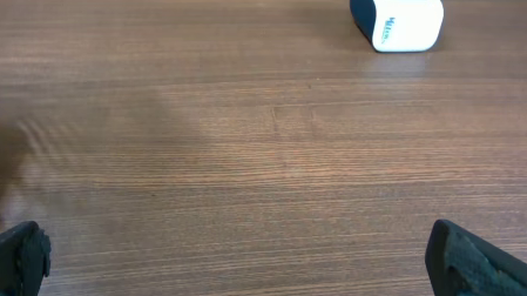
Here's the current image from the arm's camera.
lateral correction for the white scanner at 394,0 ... right
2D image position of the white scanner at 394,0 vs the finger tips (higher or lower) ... higher
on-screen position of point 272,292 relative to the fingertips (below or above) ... below
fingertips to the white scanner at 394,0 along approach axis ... 40.5 cm
